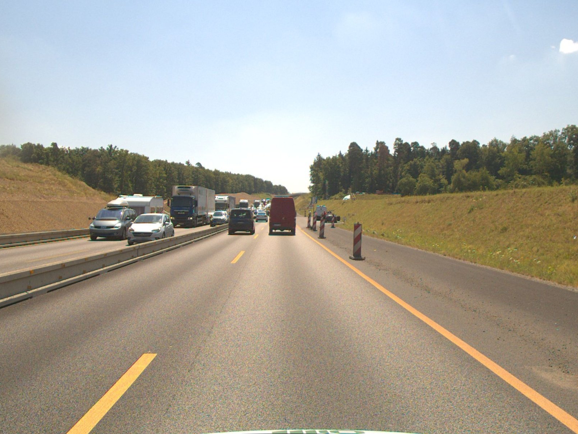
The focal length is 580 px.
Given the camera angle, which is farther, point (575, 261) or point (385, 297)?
point (575, 261)

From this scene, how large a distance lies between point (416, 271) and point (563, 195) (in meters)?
14.8

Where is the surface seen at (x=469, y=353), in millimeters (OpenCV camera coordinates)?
(2063, 1487, 6692)

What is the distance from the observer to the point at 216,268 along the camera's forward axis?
1636cm

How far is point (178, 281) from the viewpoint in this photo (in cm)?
1345

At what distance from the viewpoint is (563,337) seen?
7.65 metres

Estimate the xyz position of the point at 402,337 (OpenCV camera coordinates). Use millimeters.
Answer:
(1434, 1454, 7394)

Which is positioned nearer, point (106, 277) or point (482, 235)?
point (106, 277)

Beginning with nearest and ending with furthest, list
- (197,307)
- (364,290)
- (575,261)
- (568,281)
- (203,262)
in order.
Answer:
1. (197,307)
2. (364,290)
3. (568,281)
4. (203,262)
5. (575,261)

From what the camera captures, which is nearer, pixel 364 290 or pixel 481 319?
pixel 481 319

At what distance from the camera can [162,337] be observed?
734 cm

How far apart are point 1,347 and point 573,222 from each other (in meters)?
22.3

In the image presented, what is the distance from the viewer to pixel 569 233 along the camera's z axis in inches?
891

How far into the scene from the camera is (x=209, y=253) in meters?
22.9

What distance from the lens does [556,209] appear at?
85.5 ft

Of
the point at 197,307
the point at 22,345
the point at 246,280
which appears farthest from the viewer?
the point at 246,280

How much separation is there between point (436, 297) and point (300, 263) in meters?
7.69

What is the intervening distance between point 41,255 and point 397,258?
1273 centimetres

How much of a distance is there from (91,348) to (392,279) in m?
9.09

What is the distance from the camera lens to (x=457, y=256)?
23.7 meters

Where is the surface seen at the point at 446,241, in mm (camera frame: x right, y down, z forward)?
(9013, 1327, 33447)

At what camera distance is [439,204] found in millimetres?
47679

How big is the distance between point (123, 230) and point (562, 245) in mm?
22018
